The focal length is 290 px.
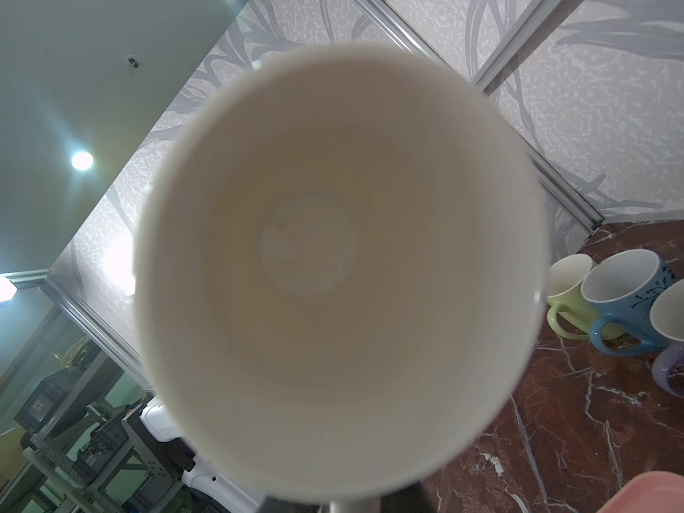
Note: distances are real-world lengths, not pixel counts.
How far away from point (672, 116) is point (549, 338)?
1.155ft

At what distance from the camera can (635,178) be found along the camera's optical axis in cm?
52.2

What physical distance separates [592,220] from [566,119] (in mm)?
258

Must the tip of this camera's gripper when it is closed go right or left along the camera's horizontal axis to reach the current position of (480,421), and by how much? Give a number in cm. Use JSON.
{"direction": "right", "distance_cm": 2.6}

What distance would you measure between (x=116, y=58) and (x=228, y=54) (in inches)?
61.98

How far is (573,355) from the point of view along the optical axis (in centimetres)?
45.2

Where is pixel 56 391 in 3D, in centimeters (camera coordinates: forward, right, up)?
(199.5, -198.7, -87.8)

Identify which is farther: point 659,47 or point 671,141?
point 671,141

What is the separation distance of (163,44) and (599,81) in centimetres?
208.4

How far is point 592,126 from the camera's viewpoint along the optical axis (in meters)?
0.506

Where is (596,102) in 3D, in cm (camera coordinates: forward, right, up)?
(47.0, 41.5, 23.3)

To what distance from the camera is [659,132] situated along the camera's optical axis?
434 mm

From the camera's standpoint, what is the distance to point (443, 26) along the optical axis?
0.577 m

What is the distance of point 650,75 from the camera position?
15.36 inches

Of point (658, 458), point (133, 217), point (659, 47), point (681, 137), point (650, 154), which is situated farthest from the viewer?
point (133, 217)

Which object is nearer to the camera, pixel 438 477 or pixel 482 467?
pixel 482 467

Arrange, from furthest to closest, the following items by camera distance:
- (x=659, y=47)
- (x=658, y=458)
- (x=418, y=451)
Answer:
1. (x=659, y=47)
2. (x=658, y=458)
3. (x=418, y=451)

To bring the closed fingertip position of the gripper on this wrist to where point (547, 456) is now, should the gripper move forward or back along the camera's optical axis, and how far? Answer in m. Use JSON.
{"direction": "forward", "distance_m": 0.284}

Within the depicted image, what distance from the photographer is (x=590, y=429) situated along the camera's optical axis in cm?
36.1

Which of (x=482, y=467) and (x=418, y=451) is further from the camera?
(x=482, y=467)

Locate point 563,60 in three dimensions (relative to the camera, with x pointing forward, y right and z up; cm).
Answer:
(45.7, 35.0, 28.9)

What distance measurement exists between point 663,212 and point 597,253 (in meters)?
0.115

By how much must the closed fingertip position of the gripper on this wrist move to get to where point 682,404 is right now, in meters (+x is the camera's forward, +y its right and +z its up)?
(0.212, 0.363, -0.096)

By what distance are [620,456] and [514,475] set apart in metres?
0.129

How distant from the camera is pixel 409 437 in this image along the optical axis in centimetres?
6.3

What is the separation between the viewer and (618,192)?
0.571 metres

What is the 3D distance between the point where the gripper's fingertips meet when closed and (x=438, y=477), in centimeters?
53.7
